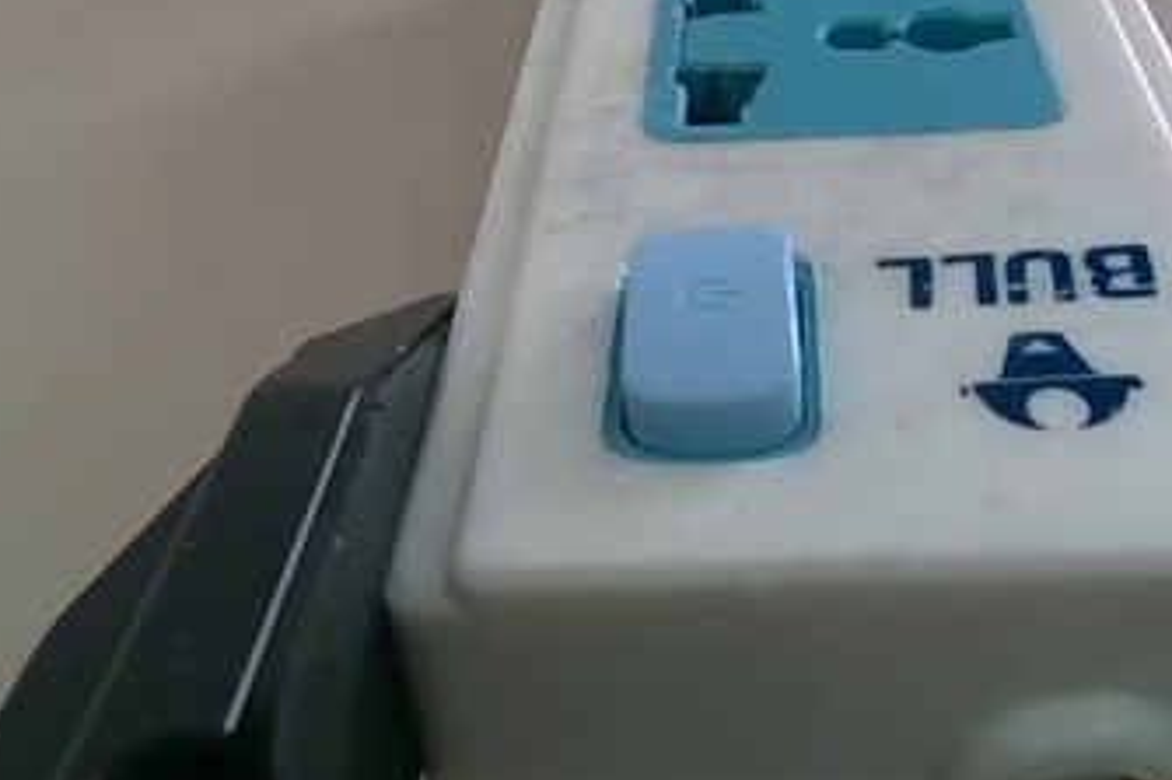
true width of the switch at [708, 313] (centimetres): 1
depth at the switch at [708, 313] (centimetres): 8
